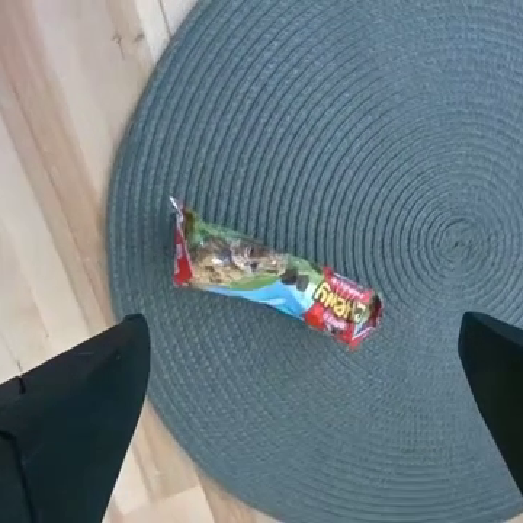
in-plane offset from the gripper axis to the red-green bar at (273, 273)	Left: 1.1 cm / down: 2.7 cm.
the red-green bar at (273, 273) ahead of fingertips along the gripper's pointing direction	10.7 cm.
